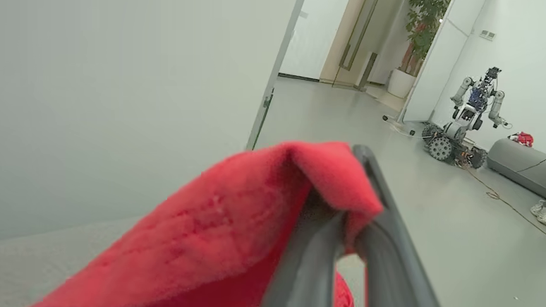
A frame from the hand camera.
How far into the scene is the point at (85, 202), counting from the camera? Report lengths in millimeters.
Around 795 mm
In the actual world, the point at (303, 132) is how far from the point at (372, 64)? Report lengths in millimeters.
Around 2277 mm
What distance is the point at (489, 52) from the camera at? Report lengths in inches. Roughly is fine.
Around 125 in
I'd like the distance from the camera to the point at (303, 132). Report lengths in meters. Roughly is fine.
Around 2.36 m
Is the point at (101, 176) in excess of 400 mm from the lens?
Yes
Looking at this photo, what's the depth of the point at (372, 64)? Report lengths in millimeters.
Around 4142 mm
